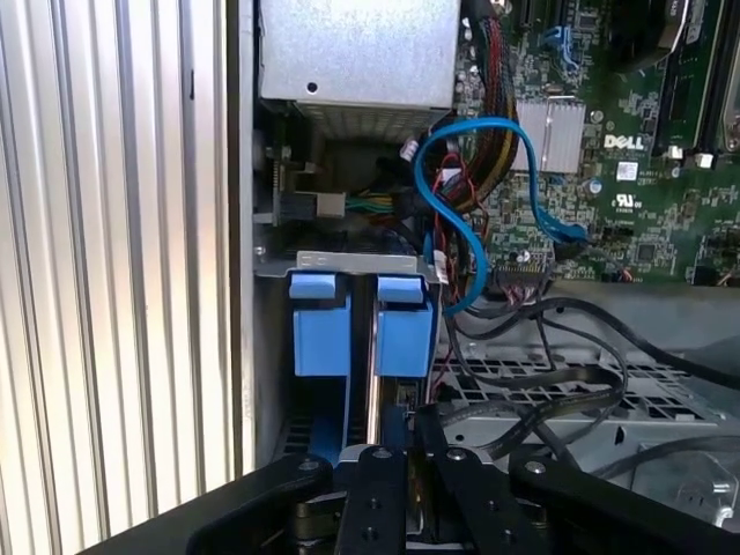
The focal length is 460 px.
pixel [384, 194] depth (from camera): 0.245 m
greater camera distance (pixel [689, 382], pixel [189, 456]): pixel [189, 456]
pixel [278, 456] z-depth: 0.238 m
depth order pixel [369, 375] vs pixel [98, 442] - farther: pixel [98, 442]
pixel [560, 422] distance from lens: 0.249 m
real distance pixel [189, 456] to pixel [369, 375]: 0.229 m
